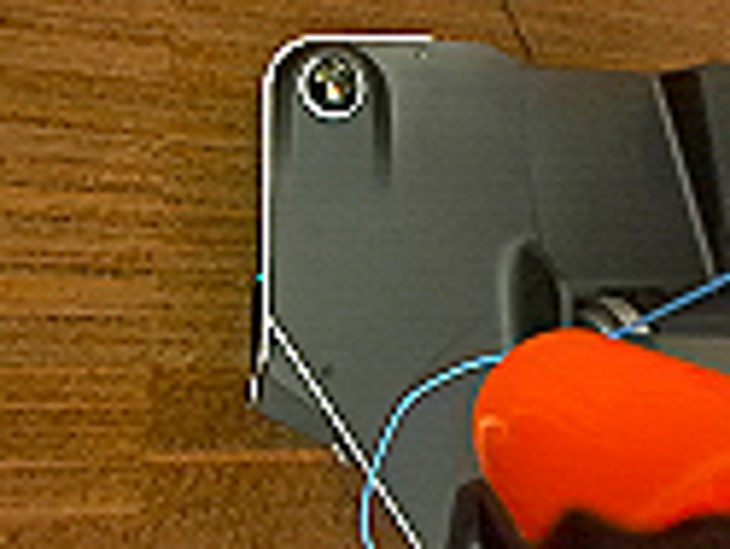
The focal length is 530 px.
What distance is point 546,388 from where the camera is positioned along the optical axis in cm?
14.0

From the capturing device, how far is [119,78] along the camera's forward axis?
0.65 m

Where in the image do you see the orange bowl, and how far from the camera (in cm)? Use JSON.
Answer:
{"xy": [680, 440], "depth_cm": 9.6}

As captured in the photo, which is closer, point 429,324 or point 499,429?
point 499,429

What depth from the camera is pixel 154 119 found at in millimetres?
629

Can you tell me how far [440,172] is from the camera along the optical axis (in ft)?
1.49

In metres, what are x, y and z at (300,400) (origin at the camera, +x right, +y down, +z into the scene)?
(-0.047, 0.094, 0.401)

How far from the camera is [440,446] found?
0.40m

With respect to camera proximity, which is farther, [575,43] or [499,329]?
[575,43]

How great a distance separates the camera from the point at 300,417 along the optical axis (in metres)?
0.40

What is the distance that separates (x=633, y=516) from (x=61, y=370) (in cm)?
69.4

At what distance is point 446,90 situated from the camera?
47.2cm

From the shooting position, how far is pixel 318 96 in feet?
1.49

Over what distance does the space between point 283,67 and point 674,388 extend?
423 millimetres

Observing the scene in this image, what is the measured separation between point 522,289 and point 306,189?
196mm

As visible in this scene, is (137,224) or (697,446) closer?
(697,446)

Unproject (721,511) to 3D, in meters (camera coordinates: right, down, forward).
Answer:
(0.059, 0.039, 0.083)

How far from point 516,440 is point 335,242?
0.31 m
